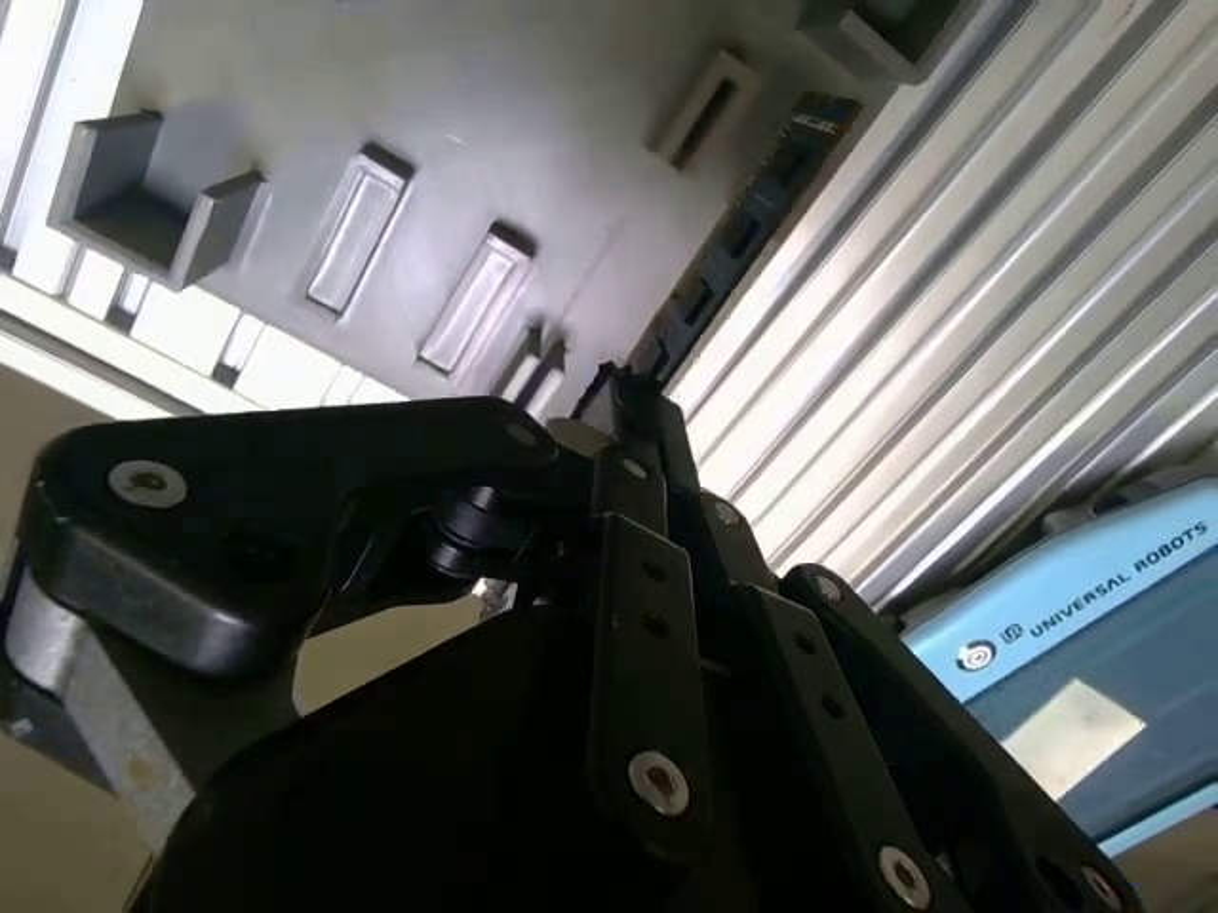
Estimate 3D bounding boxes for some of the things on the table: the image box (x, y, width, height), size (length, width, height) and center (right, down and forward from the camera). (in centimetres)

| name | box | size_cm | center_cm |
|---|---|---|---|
| gray open box | [49, 112, 216, 179] | [4.4, 3.5, 3.7] | [-13.6, -7.9, 22.9] |

